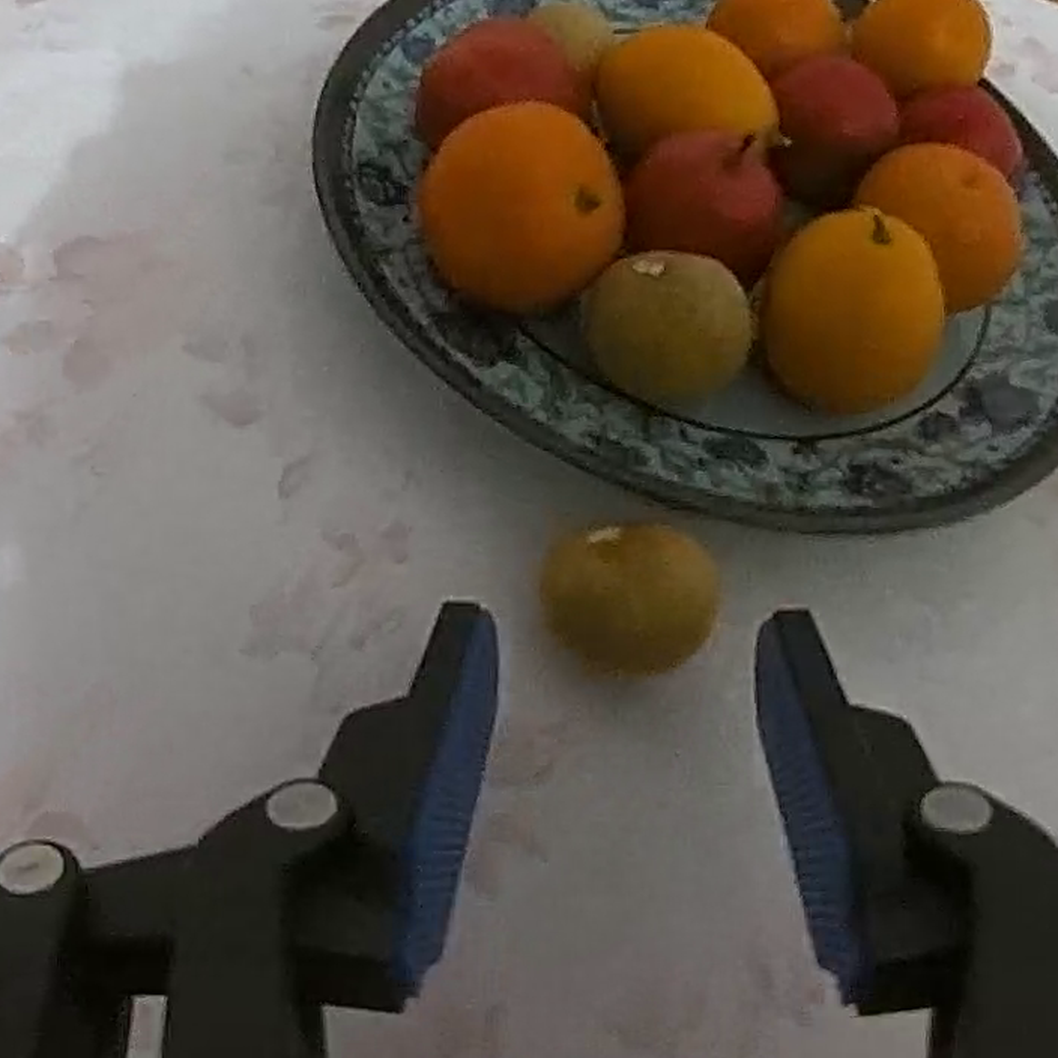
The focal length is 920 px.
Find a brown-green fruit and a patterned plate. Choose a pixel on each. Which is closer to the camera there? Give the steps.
Brown-green fruit: pixel (627, 592), depth ≈ 11.9 cm
Patterned plate: pixel (1012, 395), depth ≈ 17.2 cm
Comparison: 11.9 < 17.2
Closer to the camera: brown-green fruit
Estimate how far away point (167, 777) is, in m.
0.11
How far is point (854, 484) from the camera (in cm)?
15.1
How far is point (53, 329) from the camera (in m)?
0.15
